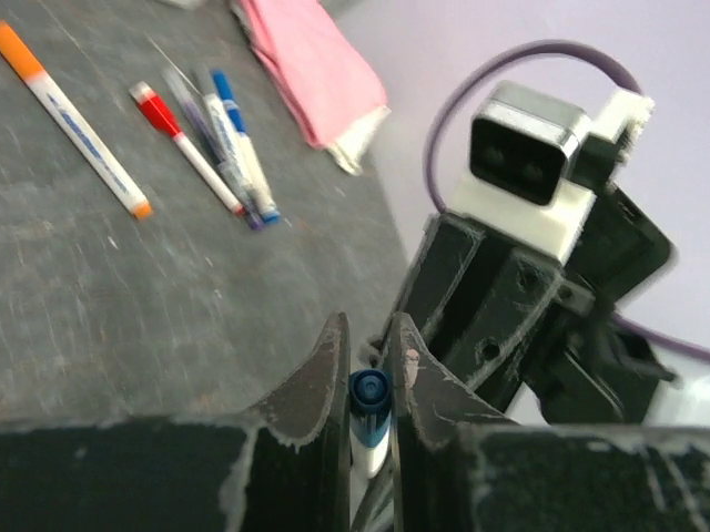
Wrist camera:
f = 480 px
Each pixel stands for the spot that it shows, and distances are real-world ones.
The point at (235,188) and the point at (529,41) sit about 54.0 cm from each other.
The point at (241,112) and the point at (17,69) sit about 18.4 cm from each other.
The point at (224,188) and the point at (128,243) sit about 9.7 cm from each other.
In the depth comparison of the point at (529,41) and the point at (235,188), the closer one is the point at (235,188).
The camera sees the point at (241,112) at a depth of 42.2 cm.
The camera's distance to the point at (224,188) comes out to 35.8 cm.
